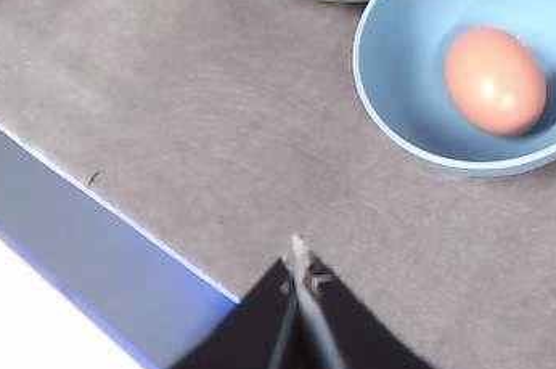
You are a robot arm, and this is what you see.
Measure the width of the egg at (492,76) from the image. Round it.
Roughly 5 centimetres.

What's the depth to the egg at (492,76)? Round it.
Roughly 33 centimetres.

